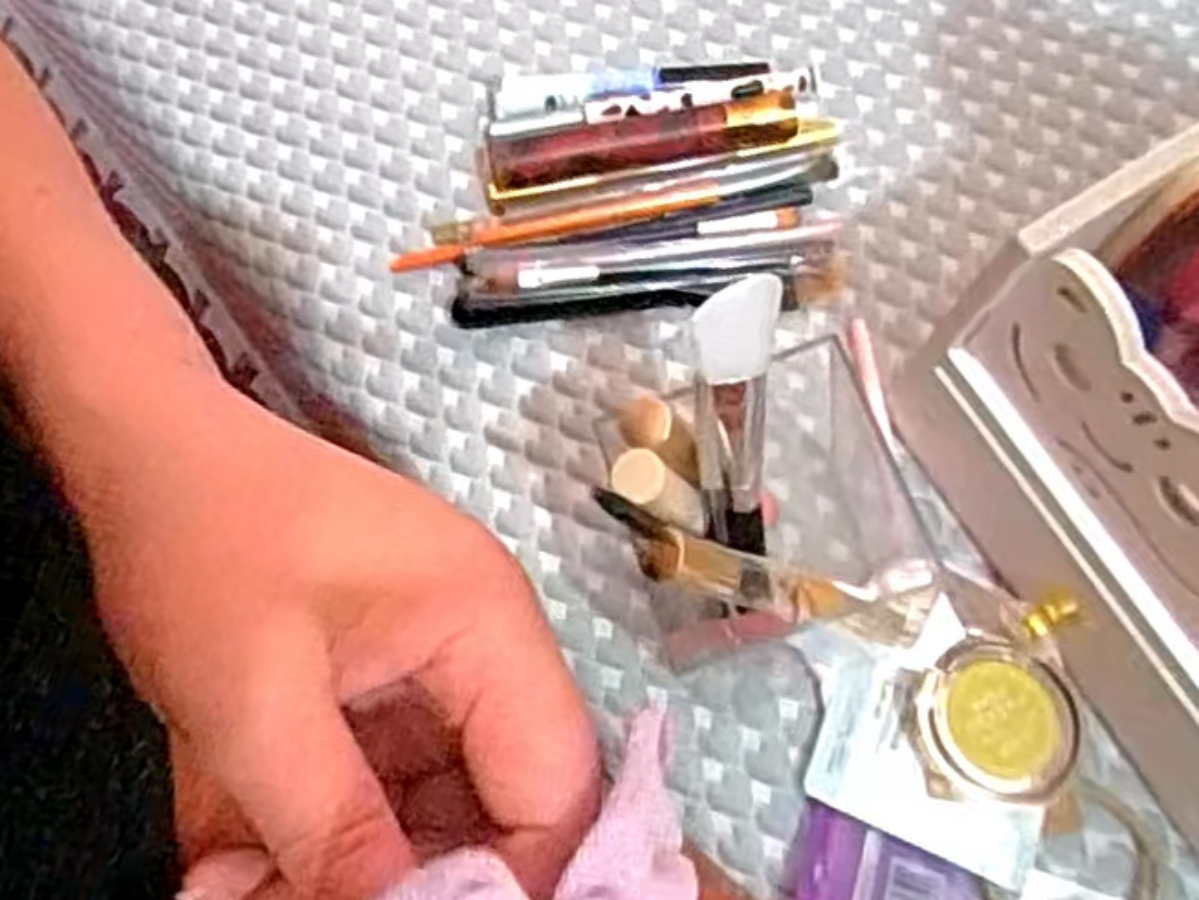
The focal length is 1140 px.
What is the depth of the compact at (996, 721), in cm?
35.4
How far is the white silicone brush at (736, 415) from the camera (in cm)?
32.6
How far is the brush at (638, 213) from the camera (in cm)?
43.5
